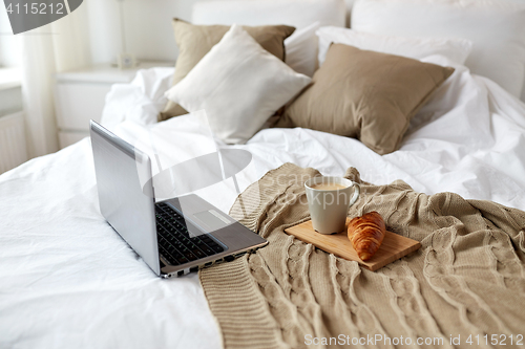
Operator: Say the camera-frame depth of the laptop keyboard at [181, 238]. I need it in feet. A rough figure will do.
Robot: 4 feet
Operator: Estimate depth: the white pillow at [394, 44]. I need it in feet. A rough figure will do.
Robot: 7 feet
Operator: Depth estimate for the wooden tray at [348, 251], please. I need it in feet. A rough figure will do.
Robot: 4 feet
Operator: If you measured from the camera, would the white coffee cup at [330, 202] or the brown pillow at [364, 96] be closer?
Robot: the white coffee cup
